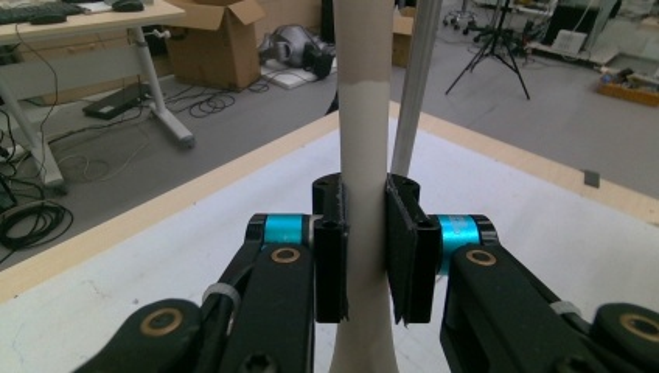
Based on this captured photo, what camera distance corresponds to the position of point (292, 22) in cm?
302.7

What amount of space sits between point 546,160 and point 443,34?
340.5 cm

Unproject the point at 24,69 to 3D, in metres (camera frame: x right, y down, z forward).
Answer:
(-1.317, -0.506, 1.445)

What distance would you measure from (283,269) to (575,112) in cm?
268.0

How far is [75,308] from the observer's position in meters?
0.332

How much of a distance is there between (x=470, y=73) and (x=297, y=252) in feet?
9.757

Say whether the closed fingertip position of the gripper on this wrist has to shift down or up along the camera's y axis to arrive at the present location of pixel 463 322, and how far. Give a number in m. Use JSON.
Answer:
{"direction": "down", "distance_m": 0.021}

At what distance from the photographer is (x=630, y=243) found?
0.421 m

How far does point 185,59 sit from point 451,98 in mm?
1819

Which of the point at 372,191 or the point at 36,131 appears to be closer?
the point at 372,191

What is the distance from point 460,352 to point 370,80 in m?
0.066

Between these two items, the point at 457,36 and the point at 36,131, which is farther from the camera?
the point at 457,36

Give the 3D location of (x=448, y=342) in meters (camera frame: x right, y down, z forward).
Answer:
(0.026, 0.035, 0.075)

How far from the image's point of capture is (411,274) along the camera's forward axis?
76mm

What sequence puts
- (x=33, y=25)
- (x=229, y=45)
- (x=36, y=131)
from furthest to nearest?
1. (x=229, y=45)
2. (x=36, y=131)
3. (x=33, y=25)

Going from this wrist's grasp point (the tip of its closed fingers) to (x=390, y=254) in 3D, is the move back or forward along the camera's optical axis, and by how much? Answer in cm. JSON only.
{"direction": "back", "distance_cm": 2.2}

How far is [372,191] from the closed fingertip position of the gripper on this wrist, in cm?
2.3

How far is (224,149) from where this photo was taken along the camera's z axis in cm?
171.4

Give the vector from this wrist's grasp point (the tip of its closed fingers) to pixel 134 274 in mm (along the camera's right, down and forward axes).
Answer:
(-223, 89, 252)

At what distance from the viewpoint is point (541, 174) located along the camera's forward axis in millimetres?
548

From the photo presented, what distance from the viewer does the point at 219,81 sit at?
2.286 metres

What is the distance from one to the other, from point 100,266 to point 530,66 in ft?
11.045

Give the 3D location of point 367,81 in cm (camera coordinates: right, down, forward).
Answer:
(1.0, -2.7, 8.6)

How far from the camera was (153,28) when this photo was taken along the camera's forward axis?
1.758 m

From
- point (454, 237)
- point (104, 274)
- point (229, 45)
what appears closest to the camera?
point (454, 237)

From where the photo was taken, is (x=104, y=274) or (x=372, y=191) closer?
(x=372, y=191)

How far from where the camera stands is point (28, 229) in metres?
1.269
